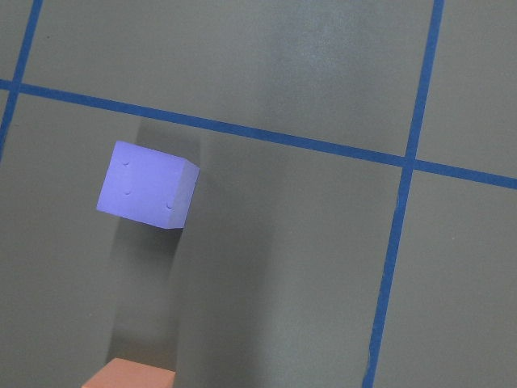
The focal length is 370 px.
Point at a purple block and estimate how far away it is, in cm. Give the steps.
Position in the image: (148, 187)
Opposite edges: (106, 174), (191, 198)
Size in the image = √((191 - 106)² + (198 - 174)²) = 88 px
Physical size ≈ 7.8 cm
Depth = focal length · physical size / size in the image = 370 · 7.8 / 88 = 32.8 cm
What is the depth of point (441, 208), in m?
0.357
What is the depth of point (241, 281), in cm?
36.0
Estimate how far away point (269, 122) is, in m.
0.370
